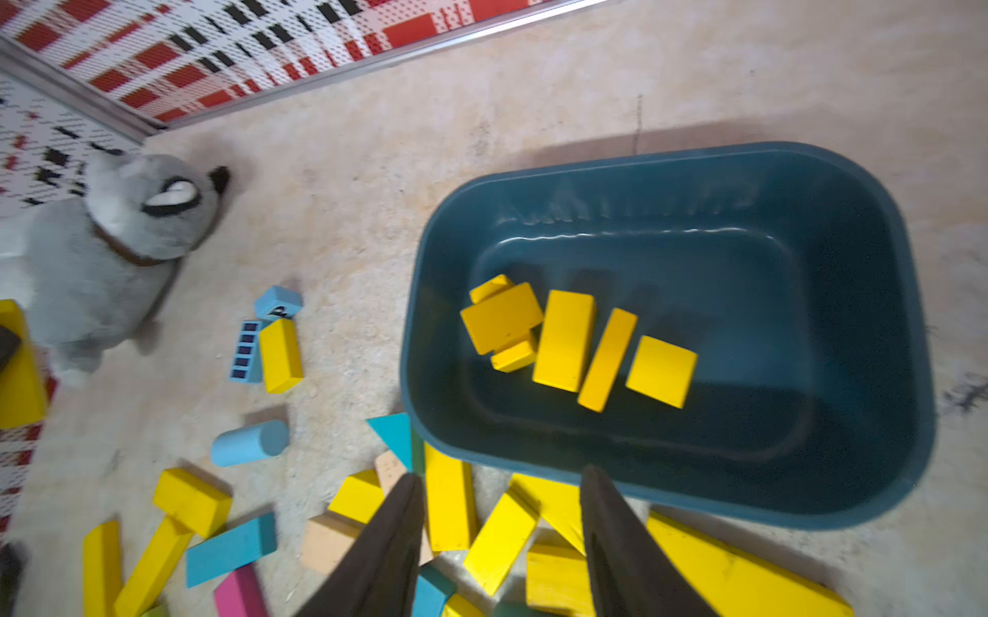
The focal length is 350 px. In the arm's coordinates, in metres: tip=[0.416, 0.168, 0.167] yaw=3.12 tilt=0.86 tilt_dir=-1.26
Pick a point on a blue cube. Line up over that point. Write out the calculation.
Blue cube: pixel (279, 303)
Going straight down, the gripper lands at: (558, 473)
Gap right in the picture ≈ -0.268 m
Gap up in the picture ≈ 0.124 m
Picture right, in the arm's axes = (cos(yaw), sin(yaw)) = (cos(3.12), sin(3.12)) = (-1.000, 0.022)
Picture up, in the arm's axes = (-sin(yaw), cos(yaw)) = (-0.022, -1.000)
Move = gap right · picture right + gap up · picture up = -0.268 · (-1.000, 0.022) + 0.124 · (-0.022, -1.000) = (0.265, -0.130) m
Goal = tip + move = (0.416, 0.168) + (0.265, -0.130) = (0.681, 0.038) m
Distance to move = √(0.265² + (-0.130)²) = 0.295 m
Lined up before the move (within 0.02 m)? 0.295 ≥ 0.02, so no
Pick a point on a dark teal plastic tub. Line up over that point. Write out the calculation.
Dark teal plastic tub: pixel (749, 245)
Going straight down, the gripper lands at: (558, 473)
Gap right in the picture ≈ 0.117 m
Gap up in the picture ≈ 0.124 m
Picture right, in the arm's axes = (cos(yaw), sin(yaw)) = (cos(3.12), sin(3.12)) = (-1.000, 0.022)
Picture up, in the arm's axes = (-sin(yaw), cos(yaw)) = (-0.022, -1.000)
Move = gap right · picture right + gap up · picture up = 0.117 · (-1.000, 0.022) + 0.124 · (-0.022, -1.000) = (-0.120, -0.121) m
Goal = tip + move = (0.416, 0.168) + (-0.120, -0.121) = (0.296, 0.047) m
Distance to move = √((-0.120)² + (-0.121)²) = 0.170 m
Lined up before the move (within 0.02 m)? 0.170 ≥ 0.02, so no
